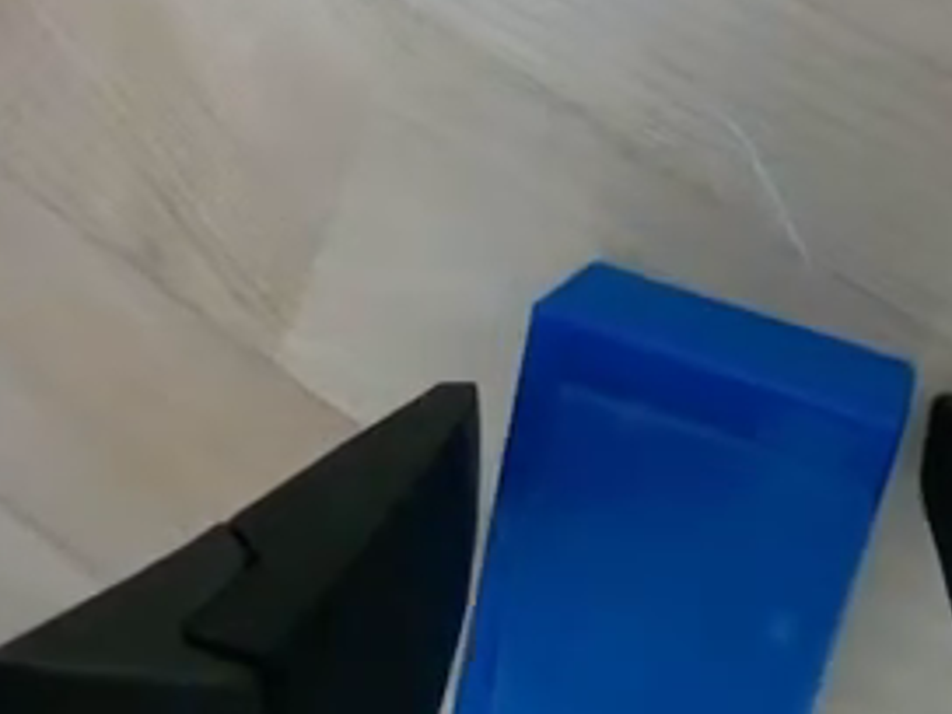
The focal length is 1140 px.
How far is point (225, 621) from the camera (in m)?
0.062
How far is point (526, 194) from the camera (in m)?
0.102
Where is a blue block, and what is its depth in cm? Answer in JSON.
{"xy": [708, 421], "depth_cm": 9.4}
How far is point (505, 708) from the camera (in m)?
0.103
